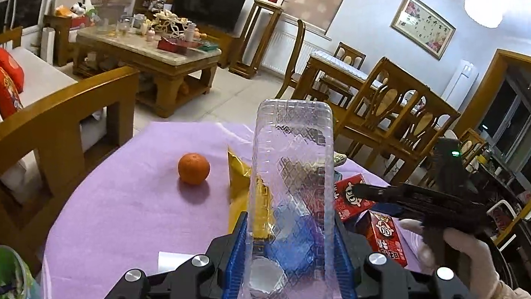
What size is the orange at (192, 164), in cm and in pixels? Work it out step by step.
Physical span ≈ 3.9 cm
Opposite edges: (191, 152), (196, 186)
Apparent span = √((196 − 191)² + (186 − 152)²) = 34 px
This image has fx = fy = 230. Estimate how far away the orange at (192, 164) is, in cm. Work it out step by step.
Depth = focal length × physical span / apparent span = 230 × 3.9 / 34 = 26.4 cm
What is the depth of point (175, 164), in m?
0.260
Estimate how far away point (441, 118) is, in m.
1.633
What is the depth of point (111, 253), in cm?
14.5
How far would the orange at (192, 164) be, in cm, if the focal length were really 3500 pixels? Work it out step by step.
Depth = focal length × physical span / apparent span = 3500 × 3.9 / 34 = 401.5 cm
